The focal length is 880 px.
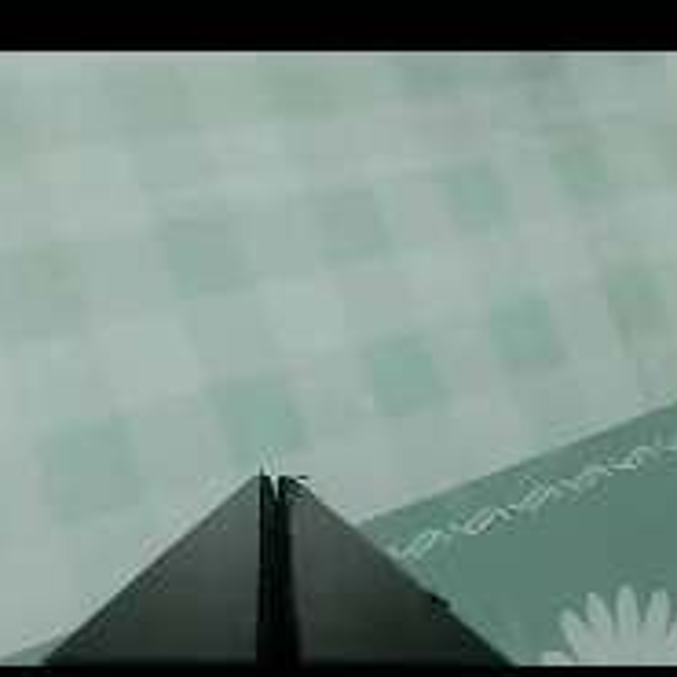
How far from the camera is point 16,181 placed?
358 millimetres

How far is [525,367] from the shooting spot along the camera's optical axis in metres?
0.441

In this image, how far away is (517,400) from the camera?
0.435 metres

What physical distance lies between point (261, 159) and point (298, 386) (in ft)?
0.354

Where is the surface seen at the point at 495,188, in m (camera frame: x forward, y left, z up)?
(0.462, -0.081, 0.077)

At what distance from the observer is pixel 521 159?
47.3cm

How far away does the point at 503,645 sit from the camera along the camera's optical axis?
1.310ft

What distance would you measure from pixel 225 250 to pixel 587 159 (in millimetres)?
219

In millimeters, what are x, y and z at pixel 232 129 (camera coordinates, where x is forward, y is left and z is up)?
(407, 49, 96)

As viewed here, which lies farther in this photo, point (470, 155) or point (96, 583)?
point (470, 155)

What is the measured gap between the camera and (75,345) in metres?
0.350

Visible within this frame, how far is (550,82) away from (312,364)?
0.222 metres

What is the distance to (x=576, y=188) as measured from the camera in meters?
0.483

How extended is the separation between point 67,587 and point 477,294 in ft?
0.776

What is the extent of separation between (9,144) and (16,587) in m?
0.179

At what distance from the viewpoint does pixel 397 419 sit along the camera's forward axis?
1.326 feet

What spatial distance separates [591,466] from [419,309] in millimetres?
119

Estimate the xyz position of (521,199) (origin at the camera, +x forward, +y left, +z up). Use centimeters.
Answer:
(46.6, -9.5, 7.2)

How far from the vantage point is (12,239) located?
0.351 m
